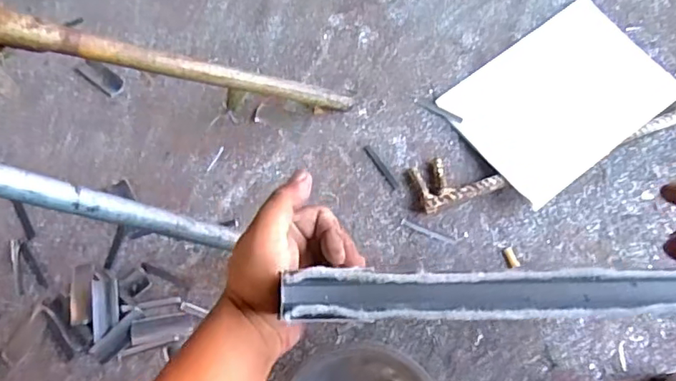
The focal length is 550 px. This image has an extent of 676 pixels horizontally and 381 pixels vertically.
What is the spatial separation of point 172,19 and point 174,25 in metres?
0.01

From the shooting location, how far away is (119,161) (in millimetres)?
811

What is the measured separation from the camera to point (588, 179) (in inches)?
29.41

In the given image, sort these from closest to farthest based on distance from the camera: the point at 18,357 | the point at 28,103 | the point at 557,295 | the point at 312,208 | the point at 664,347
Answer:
the point at 557,295 < the point at 312,208 < the point at 664,347 < the point at 18,357 < the point at 28,103

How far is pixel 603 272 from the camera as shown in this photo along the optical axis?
1.140ft

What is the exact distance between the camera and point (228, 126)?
807mm

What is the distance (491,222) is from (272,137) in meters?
0.33

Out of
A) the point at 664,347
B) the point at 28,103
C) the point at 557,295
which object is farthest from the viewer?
the point at 28,103

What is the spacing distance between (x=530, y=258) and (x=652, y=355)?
0.19 metres

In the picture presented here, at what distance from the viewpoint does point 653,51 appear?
0.79 m

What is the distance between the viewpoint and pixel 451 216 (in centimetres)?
74.8

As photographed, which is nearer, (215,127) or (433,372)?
(433,372)

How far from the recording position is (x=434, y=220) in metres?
0.75

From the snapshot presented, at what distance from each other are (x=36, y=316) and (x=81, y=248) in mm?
100

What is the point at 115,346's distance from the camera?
0.74 meters

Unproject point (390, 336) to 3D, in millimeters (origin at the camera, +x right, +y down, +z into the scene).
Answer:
(69, 190, 719)

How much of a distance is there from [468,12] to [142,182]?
550 millimetres

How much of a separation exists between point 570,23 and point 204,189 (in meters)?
0.61

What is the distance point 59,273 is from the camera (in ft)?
2.54

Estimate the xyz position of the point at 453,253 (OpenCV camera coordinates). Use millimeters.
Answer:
(157, 85, 736)

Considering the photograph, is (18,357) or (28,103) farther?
(28,103)

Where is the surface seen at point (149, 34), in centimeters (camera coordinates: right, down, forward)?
(-29.0, -24.2, 86.1)
